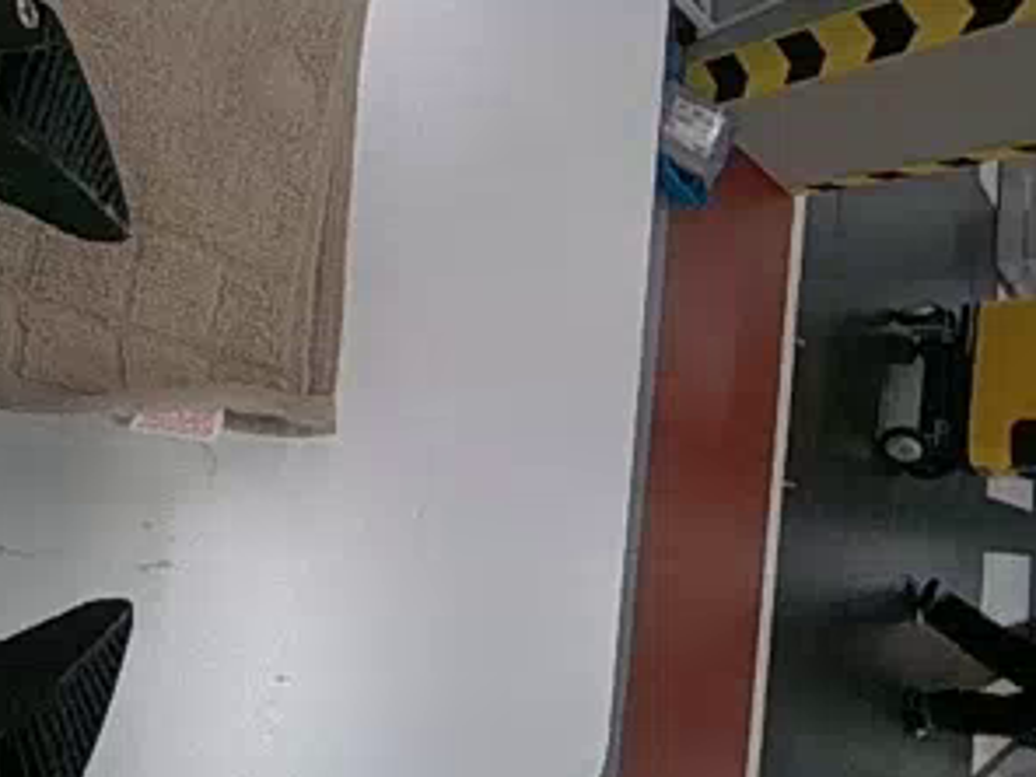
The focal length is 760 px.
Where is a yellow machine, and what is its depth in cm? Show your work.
Position in the image: (992, 393)
Endpoints: (987, 475), (998, 301)
Span in the image = √((998 − 987)² + (475 − 301)²) = 174 px
Real span ≈ 74.9 cm
Depth = focal length × real span / span in the image = 760 × 74.9 / 174 = 327.1 cm
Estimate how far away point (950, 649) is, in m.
4.64
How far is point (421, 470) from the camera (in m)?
0.32
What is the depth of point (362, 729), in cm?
30.1
